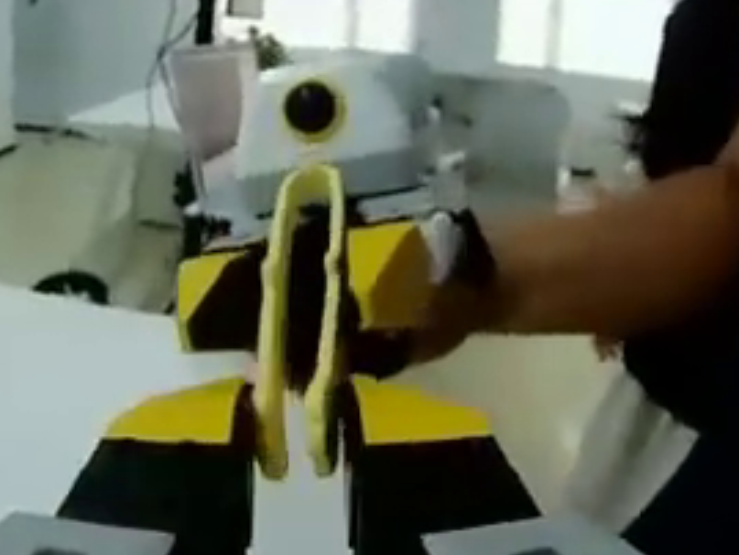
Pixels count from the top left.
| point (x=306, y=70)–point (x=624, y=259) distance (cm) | 21.7 |
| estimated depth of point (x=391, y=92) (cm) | 24.4 |
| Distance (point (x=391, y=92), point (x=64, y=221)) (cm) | 322.7 |
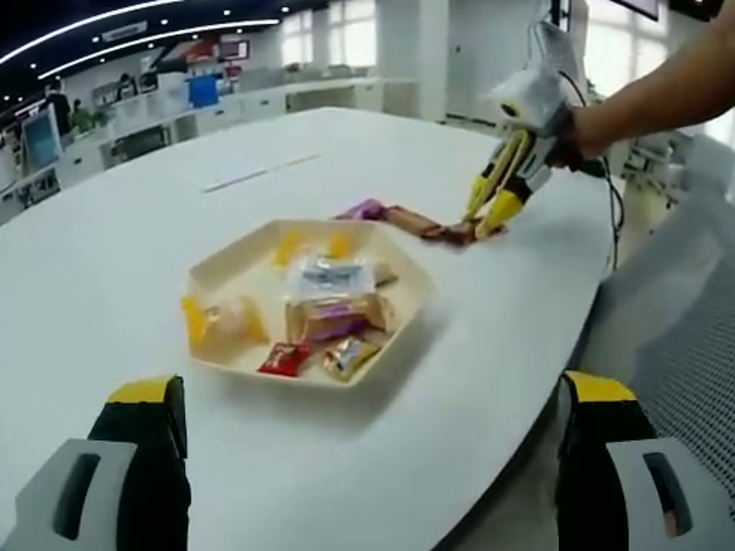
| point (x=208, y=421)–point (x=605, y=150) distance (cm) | 48.0 |
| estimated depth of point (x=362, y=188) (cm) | 49.6 |
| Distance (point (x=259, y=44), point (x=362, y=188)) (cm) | 656.5 |
